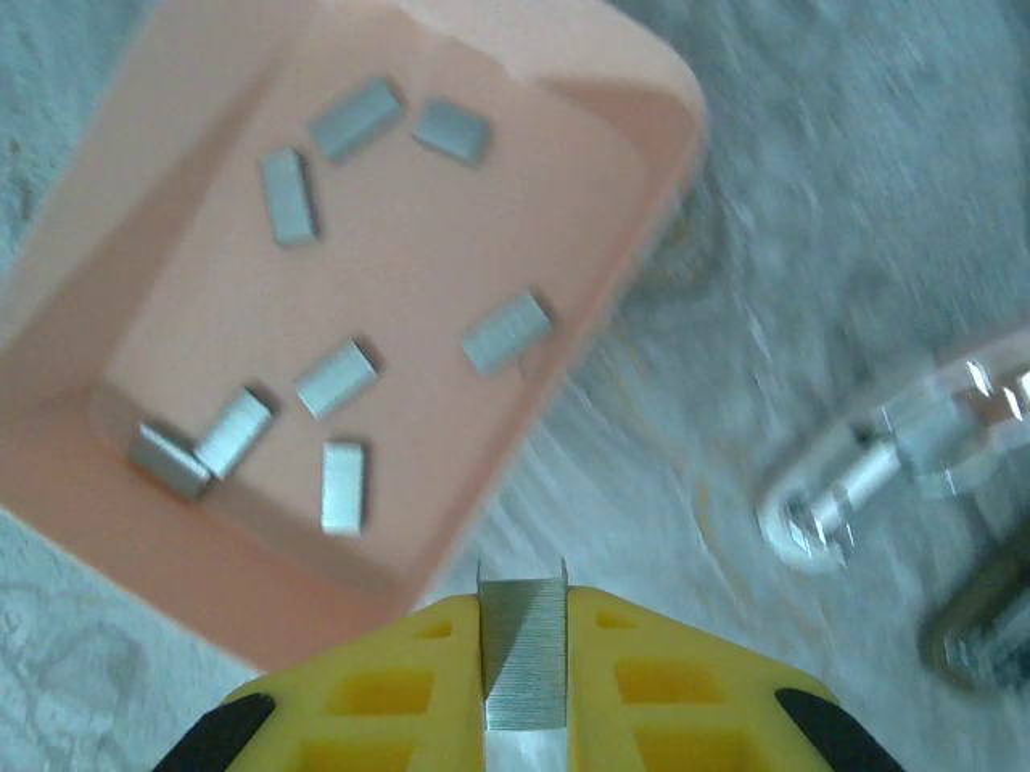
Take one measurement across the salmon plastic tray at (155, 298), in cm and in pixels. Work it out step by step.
True span ~ 13.5 cm
Opposite edges: (91, 132), (543, 403)
Apparent span = sqrt((543 - 91)**2 + (403 - 132)**2) = 527 px
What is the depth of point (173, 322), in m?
0.195
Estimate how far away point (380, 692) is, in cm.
7.3
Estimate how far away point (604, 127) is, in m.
0.185
